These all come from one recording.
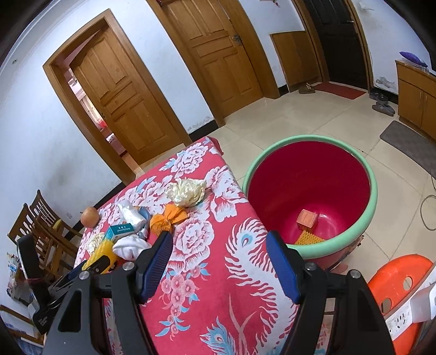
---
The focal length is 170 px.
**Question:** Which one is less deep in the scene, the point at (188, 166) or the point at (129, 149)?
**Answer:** point at (188, 166)

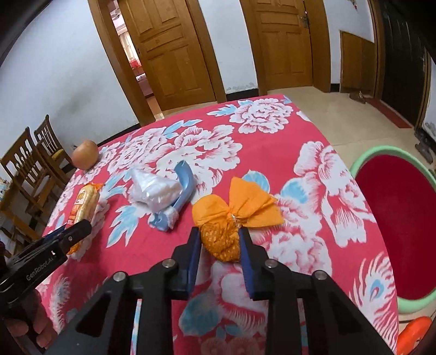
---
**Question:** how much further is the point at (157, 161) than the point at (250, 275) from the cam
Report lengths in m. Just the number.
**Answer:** 0.16

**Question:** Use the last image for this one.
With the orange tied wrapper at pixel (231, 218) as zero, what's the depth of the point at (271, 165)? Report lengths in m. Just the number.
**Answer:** 0.05

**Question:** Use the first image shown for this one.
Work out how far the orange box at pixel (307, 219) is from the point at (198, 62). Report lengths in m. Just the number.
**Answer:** 2.00

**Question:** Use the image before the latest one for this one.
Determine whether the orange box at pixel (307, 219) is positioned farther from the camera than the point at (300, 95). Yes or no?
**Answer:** no

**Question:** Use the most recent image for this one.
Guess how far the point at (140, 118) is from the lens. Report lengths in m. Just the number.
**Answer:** 1.58

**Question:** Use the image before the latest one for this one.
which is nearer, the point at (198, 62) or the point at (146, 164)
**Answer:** point at (198, 62)

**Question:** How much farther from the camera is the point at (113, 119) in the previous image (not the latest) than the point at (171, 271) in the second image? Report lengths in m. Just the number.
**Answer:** 1.65

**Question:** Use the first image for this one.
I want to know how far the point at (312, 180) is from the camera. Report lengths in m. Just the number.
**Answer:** 0.36

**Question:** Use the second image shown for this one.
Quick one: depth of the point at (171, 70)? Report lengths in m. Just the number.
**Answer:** 1.51

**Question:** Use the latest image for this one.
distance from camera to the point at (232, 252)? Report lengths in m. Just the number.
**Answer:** 0.11

